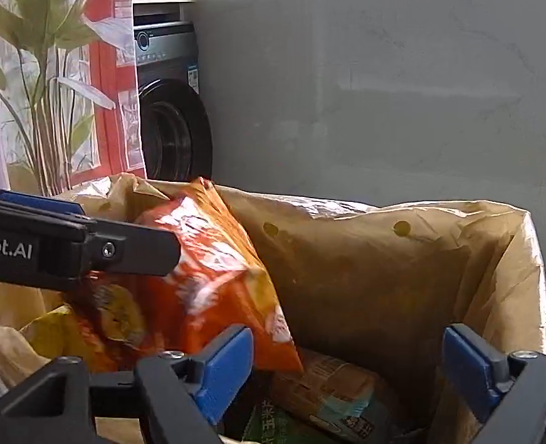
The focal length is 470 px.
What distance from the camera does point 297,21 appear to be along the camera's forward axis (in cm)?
129.8

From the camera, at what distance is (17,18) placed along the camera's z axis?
21.64 inches

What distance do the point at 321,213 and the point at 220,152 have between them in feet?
4.30

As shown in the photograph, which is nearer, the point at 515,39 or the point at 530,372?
the point at 530,372

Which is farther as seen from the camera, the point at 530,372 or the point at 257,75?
the point at 257,75

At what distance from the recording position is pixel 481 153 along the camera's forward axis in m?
1.26

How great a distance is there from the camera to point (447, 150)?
1.29 meters

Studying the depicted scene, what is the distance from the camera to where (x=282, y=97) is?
1.41 metres

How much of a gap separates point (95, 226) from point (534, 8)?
1298mm

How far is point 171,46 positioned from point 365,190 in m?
0.74

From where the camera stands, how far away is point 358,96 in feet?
4.34

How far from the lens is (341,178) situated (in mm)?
1453

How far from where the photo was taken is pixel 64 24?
24.61 inches

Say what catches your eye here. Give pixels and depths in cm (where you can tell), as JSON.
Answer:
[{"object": "orange snack bag", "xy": [205, 268]}, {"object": "green packet", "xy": [267, 425]}, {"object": "brown plastic bag", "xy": [412, 256], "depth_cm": 27.2}, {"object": "yellow bag", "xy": [54, 337]}, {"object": "washing machine", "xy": [167, 111], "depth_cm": 129.4}, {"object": "tan-and-teal packet", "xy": [336, 394], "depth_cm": 26.0}]

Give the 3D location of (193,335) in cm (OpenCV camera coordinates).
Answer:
(-3.7, 5.1, 20.9)

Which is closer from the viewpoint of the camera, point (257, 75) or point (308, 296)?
point (308, 296)

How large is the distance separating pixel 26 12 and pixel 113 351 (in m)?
0.57

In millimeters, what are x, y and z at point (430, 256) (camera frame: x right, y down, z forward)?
(94, 21, 268)
